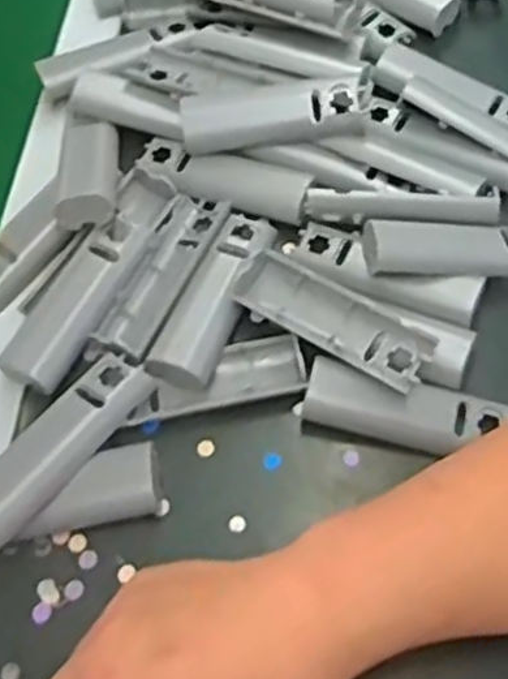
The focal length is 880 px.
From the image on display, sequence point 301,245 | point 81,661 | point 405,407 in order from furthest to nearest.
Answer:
point 301,245 > point 405,407 > point 81,661

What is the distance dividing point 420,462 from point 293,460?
6.2 cm

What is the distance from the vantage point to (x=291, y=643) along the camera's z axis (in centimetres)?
34.1

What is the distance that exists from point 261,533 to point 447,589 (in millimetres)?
104

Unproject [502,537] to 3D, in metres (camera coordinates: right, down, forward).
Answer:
(0.100, 0.079, 0.358)

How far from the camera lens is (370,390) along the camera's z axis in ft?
1.419

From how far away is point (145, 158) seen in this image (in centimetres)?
51.4

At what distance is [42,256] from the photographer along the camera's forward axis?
497 millimetres

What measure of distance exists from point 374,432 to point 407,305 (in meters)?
0.070

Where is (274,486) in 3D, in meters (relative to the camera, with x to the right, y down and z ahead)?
(0.010, 0.070, 0.435)

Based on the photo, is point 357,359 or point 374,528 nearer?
point 374,528

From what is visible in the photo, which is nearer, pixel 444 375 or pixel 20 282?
pixel 444 375

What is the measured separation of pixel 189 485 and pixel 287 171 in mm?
185

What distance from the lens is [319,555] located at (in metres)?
0.355

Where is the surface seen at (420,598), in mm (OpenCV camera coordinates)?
(65, 100, 351)

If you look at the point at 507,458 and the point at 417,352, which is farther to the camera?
the point at 417,352

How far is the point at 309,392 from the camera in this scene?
43.6 cm

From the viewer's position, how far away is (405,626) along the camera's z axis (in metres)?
0.347

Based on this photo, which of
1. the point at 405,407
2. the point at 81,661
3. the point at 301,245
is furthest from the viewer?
the point at 301,245

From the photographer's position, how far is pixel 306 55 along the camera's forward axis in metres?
0.515

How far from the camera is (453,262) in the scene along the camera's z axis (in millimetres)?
458

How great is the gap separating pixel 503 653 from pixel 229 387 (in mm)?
175

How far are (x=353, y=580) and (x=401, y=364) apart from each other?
0.124 m
